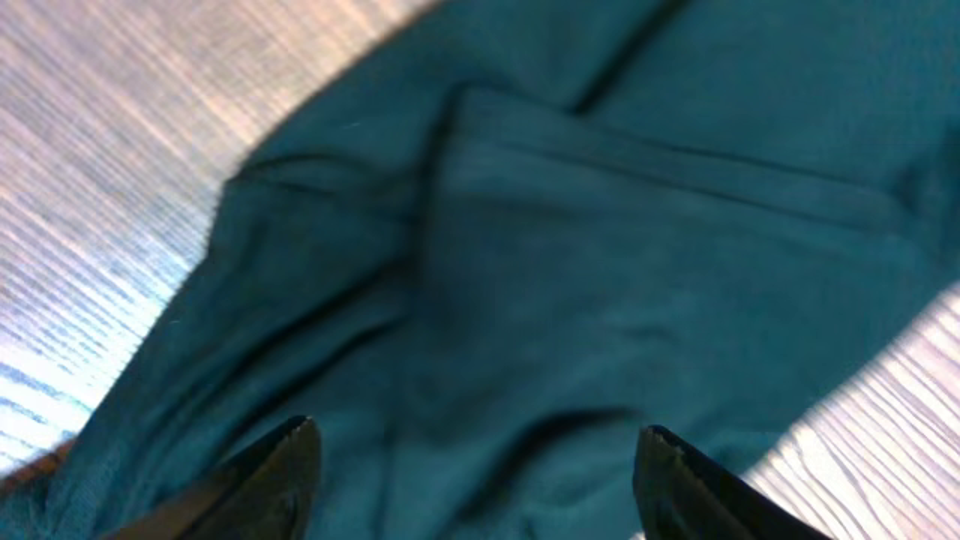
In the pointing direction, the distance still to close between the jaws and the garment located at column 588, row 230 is 8.1 centimetres.
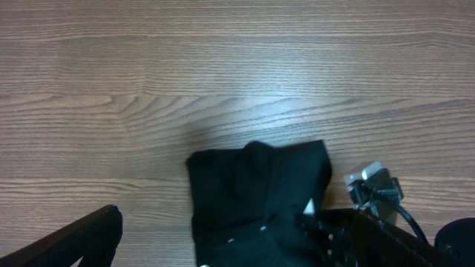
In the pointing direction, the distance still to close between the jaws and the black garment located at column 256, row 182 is 20.7 centimetres.
